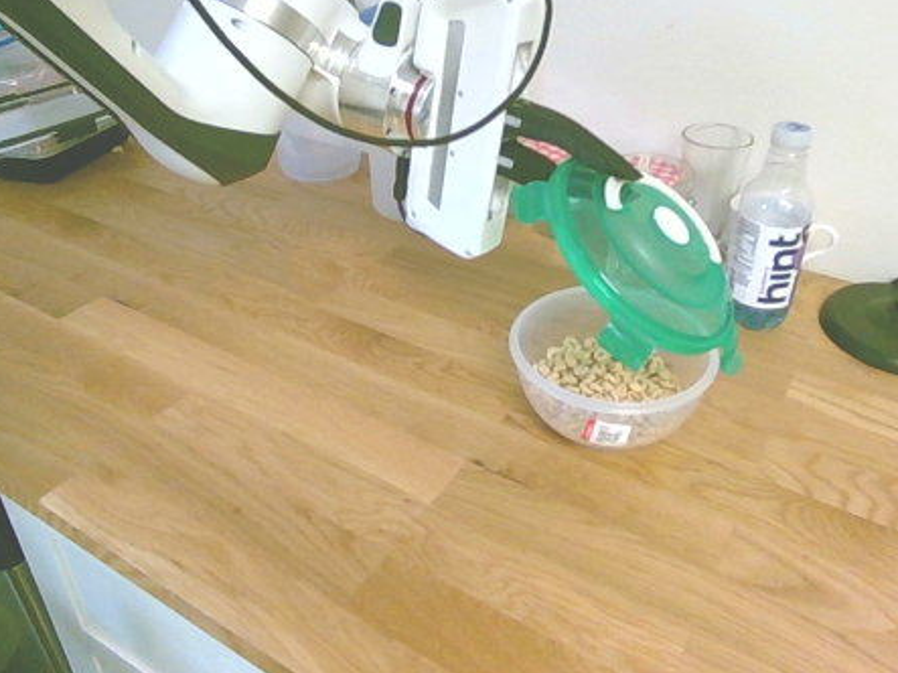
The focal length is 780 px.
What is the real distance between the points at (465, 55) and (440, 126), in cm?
5.8
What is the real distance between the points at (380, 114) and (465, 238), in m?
0.109
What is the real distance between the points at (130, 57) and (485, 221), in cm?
25.9
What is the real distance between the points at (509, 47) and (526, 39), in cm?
2.5
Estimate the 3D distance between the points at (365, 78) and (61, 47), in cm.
20.7
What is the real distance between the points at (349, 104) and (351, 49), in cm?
4.1
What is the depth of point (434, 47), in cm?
54.1
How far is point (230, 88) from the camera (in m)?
0.506
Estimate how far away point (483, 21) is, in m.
0.512
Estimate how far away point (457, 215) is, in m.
0.580
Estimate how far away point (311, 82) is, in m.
0.588
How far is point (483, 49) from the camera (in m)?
0.519
